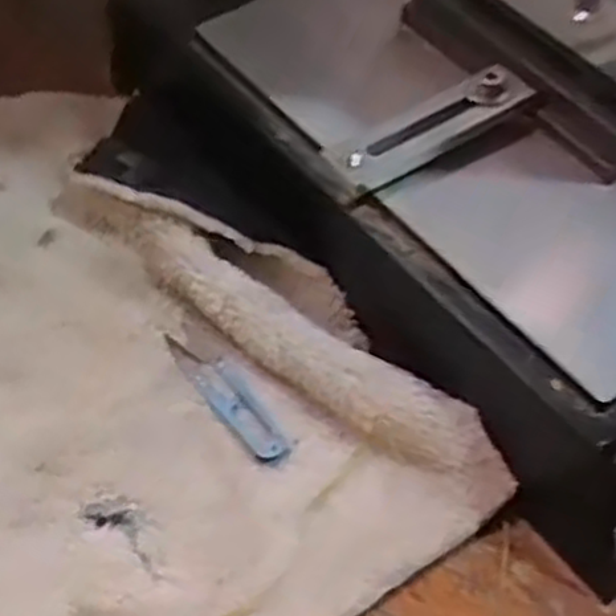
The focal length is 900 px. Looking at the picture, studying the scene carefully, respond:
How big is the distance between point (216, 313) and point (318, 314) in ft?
0.195

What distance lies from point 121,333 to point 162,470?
0.095 meters

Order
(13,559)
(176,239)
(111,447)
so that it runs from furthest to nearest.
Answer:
(176,239), (111,447), (13,559)

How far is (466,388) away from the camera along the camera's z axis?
451 millimetres

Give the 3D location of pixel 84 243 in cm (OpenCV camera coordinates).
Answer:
(-13.9, -3.9, 55.1)

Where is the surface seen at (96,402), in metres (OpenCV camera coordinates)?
(-0.116, 0.052, 0.481)

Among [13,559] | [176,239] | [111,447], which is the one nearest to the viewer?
[13,559]

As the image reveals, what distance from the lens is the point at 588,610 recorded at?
0.426 meters

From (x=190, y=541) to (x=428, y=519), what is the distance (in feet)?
0.386

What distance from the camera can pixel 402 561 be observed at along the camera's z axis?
1.417 feet

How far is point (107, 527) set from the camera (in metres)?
0.431

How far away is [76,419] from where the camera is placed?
18.63 inches

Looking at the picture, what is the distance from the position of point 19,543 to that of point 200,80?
0.297 m

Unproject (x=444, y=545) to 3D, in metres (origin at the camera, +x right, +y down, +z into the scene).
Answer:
(0.066, 0.117, 0.438)

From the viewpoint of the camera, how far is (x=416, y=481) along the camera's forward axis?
45.0 cm

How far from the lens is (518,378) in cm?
42.5

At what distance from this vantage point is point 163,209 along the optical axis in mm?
528

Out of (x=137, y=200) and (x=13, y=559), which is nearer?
(x=13, y=559)

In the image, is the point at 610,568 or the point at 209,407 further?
the point at 209,407

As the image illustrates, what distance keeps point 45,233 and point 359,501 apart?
26.2 centimetres

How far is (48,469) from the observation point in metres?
0.450

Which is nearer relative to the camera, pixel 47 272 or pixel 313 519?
pixel 313 519

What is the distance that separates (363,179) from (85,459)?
20.4 centimetres
